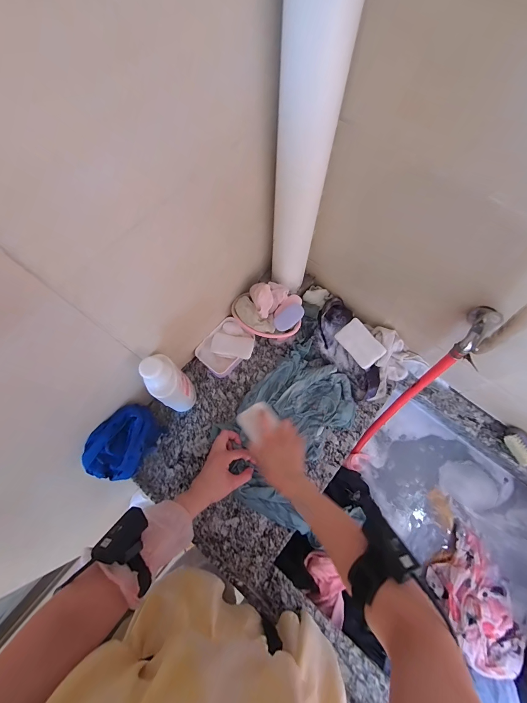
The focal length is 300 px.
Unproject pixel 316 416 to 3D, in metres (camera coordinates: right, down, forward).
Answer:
(0.116, 0.142, 0.640)

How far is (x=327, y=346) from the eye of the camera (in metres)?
0.694

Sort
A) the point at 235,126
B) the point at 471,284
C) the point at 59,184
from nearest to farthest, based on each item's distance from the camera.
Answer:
the point at 59,184
the point at 235,126
the point at 471,284

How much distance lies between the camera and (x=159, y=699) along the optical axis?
252mm

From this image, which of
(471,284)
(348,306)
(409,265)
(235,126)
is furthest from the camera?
(348,306)

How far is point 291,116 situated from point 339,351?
46.3 centimetres

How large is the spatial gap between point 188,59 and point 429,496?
0.939 meters

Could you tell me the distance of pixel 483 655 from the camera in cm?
55.7

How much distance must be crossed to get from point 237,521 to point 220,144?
62.9cm

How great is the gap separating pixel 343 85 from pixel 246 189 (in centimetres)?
17.0

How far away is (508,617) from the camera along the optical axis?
2.022 feet

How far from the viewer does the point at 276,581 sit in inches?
21.78

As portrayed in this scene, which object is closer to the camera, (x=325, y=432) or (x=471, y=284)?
(x=471, y=284)

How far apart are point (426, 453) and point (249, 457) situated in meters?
0.468

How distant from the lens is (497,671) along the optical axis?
55.5 cm

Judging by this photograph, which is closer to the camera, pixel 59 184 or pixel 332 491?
pixel 59 184

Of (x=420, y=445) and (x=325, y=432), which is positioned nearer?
(x=325, y=432)

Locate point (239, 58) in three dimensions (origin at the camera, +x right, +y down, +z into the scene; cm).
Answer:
(-2.6, -31.3, 31.5)

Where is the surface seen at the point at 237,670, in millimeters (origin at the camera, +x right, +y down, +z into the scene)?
(-26, 318, 294)

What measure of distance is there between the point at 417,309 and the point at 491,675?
2.310 ft

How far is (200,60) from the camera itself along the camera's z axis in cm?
29.3

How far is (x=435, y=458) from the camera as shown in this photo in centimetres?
74.3

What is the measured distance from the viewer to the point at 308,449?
0.620m
